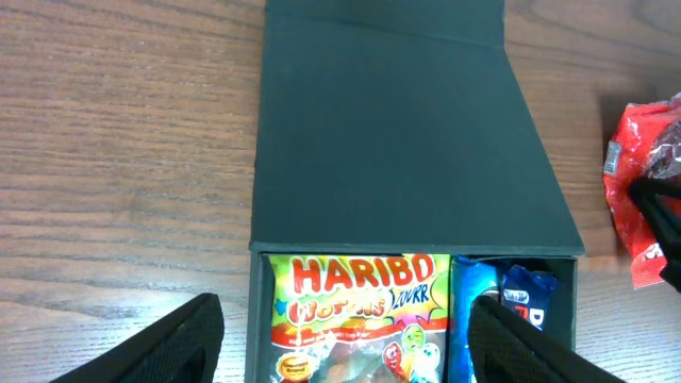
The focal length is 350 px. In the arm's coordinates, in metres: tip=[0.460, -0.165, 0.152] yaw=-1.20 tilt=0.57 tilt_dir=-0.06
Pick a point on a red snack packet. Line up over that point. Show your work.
Red snack packet: at (636, 145)
Spot straight below the gripper: (288, 256)
Gap right in the picture ≈ 0.293 m
Gap up in the picture ≈ 0.089 m
Picture right, in the arm's axes = (cos(yaw), sin(yaw)) = (cos(-1.20), sin(-1.20)) = (0.362, -0.932)
Picture up, in the arm's axes = (-sin(yaw), cos(yaw)) = (0.932, 0.362)
Move = gap right × picture right + gap up × picture up = 0.293 × (0.362, -0.932) + 0.089 × (0.932, 0.362) = (0.189, -0.241) m
Goal = tip + move = (0.460, -0.165) + (0.189, -0.241) = (0.649, -0.406) m
Distance to move = √(0.189² + (-0.241)²) = 0.306 m
Lined up before the move (within 0.02 m)? 0.306 ≥ 0.02, so no
